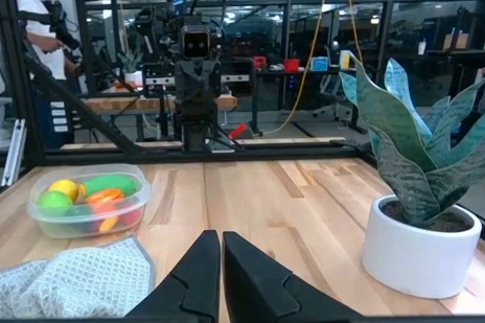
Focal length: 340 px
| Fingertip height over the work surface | 18 centimeters |
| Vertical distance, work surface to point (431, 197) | 10 centimeters |
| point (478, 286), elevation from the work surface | 0 centimeters |
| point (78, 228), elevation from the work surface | 2 centimeters |
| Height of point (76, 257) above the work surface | 4 centimeters |
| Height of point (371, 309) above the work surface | 0 centimeters |
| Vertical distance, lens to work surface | 24 centimeters |
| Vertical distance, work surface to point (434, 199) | 10 centimeters |
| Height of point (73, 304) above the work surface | 7 centimeters |
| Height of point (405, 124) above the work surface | 17 centimeters |
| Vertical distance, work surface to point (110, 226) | 2 centimeters |
